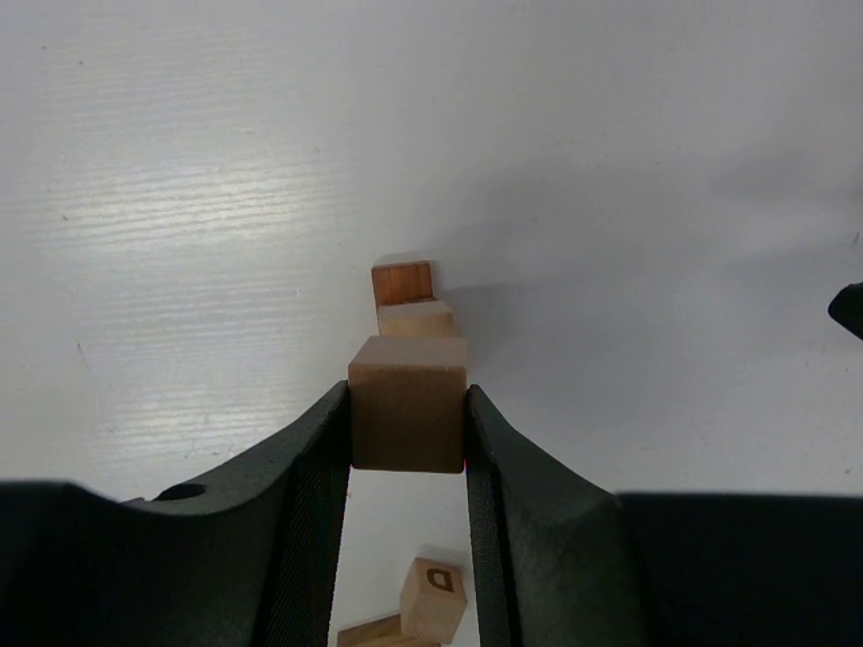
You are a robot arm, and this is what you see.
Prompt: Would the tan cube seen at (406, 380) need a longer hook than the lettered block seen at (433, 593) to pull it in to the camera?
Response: no

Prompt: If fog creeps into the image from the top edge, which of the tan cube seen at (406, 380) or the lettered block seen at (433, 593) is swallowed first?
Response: the tan cube

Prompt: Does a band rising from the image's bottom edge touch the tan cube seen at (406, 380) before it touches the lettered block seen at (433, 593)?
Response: no

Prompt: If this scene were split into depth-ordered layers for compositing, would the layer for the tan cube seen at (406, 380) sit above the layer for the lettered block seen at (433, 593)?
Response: yes

